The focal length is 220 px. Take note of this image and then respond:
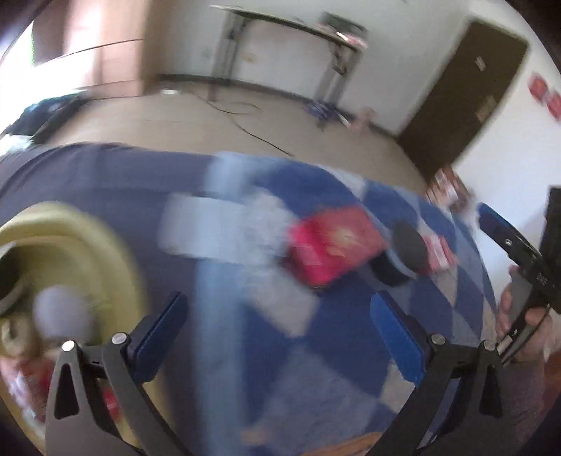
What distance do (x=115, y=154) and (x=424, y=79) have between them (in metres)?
2.184

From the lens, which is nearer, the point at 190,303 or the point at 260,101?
the point at 190,303

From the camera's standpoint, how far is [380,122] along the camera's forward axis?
66.65 inches

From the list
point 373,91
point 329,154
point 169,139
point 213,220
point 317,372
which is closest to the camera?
point 317,372

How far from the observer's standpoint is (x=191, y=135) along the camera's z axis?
0.942 meters

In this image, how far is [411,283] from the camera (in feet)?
0.737

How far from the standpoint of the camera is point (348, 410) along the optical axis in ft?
0.448

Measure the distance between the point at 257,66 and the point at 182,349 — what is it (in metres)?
1.756

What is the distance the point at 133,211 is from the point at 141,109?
124.0 centimetres

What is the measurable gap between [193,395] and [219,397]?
20mm

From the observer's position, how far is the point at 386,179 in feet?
4.263

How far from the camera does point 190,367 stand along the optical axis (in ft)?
0.415

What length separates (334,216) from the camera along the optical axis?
0.181 meters

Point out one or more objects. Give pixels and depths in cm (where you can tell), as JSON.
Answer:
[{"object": "blue checkered cloth", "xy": [245, 351], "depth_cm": 14.5}, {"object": "yellow basin", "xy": [87, 238]}]

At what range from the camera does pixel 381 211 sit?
0.883 feet

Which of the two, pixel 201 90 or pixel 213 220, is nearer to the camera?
pixel 213 220

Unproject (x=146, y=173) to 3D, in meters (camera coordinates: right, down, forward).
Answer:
(-0.141, -0.061, 0.196)

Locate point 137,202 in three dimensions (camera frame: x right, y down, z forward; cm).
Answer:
(-13.6, -2.7, 17.7)
